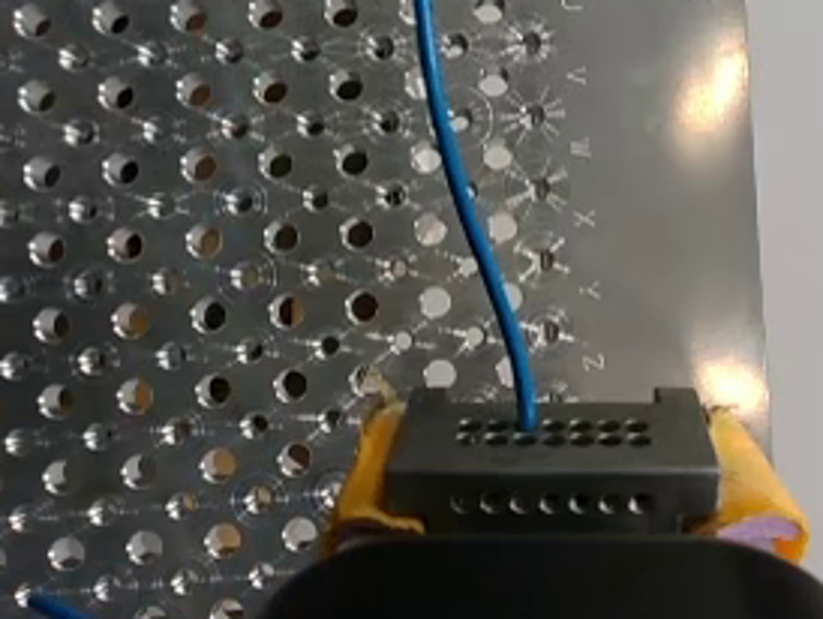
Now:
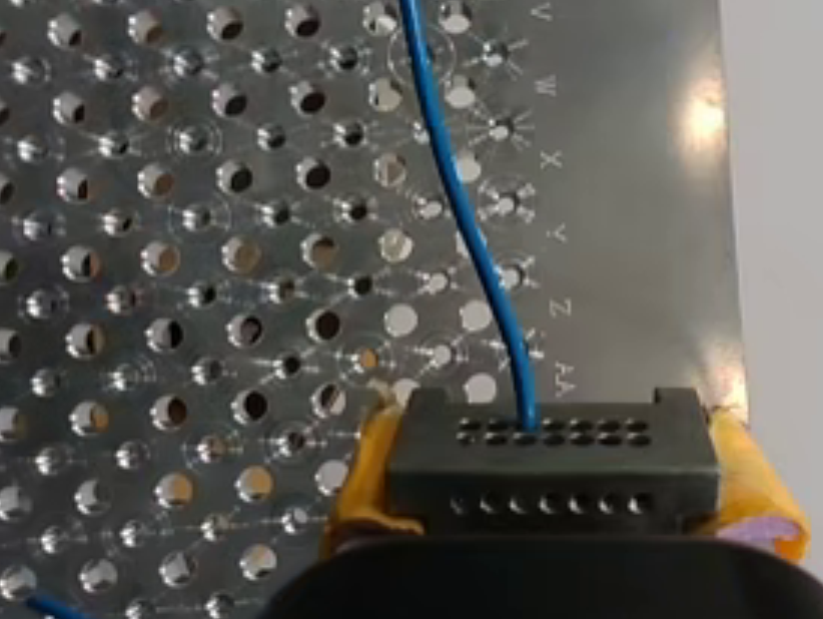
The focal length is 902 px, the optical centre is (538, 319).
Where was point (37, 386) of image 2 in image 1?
[83, 365]
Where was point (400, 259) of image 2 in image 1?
[435, 243]
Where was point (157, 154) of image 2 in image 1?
[199, 140]
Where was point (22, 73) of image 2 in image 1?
[67, 60]
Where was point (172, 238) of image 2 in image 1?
[215, 222]
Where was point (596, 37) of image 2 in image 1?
[625, 29]
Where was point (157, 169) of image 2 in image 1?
[198, 154]
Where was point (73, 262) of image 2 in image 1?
[117, 244]
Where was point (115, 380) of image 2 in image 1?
[161, 359]
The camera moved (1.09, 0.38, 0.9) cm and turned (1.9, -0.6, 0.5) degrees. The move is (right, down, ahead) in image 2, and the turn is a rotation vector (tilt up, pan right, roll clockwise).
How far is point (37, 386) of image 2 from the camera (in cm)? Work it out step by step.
Same point in image 1: (83, 365)
Lens distortion: small
Without the rotation = (83, 365) rotated by (-1.9, 0.6, -0.5) degrees = (94, 399)
Shift in x = 94 - 37 = 57 px
Pixels from centre = 94 - 538 = -444 px
Depth = (focal length × move right - pixels from centre × move ahead) / shift = (902 × 1.09 - (-444) × 0.9) / 57 = (983.18 - (-399.6)) / 57 = 1382.78 / 57 = 24.3 cm
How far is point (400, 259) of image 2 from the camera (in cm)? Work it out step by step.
Same point in image 1: (435, 243)
Lens distortion: small
Without the rotation = (435, 243) rotated by (-1.9, 0.6, -0.5) degrees = (444, 274)
Shift in x = 444 - 400 = 44 px
Pixels from centre = 444 - 538 = -94 px
Depth = (focal length × move right - pixels from centre × move ahead) / shift = (902 × 1.09 - (-94) × 0.9) / 44 = (983.18 - (-84.6)) / 44 = 1067.78 / 44 = 24.3 cm
